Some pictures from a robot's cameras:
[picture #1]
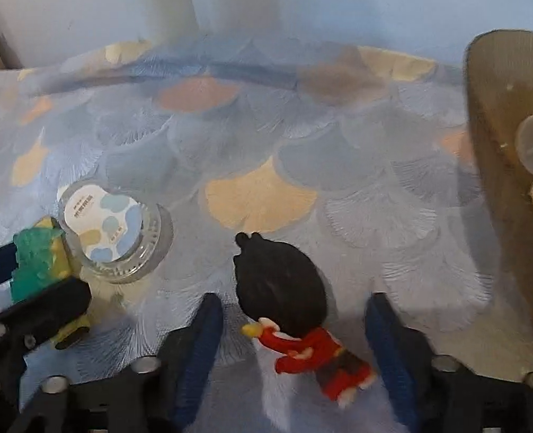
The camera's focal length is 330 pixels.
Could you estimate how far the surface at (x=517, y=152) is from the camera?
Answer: 151 millimetres
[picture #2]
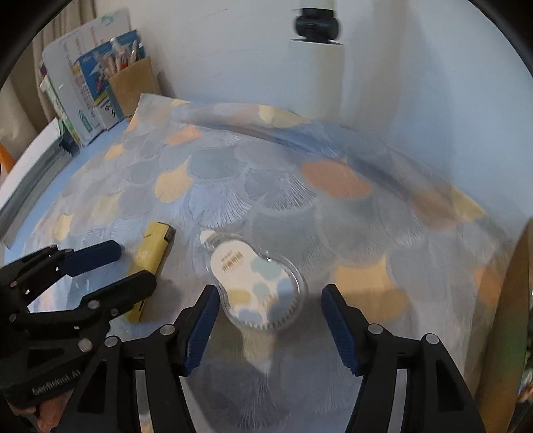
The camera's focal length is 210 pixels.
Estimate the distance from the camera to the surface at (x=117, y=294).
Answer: 90 millimetres
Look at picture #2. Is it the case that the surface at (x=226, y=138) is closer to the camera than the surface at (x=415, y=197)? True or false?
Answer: false
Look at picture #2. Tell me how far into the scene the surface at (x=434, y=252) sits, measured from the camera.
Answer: 126 millimetres
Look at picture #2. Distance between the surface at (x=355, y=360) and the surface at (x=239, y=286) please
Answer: 72 millimetres
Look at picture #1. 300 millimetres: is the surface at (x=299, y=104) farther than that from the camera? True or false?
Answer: false
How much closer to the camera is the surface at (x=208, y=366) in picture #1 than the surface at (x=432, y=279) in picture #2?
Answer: 21 millimetres
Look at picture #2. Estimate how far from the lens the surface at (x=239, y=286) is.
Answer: 111 millimetres
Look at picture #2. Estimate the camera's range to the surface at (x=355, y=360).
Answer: 62 millimetres
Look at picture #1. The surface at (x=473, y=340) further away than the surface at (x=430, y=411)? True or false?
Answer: true
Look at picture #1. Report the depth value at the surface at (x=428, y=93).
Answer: 190 millimetres
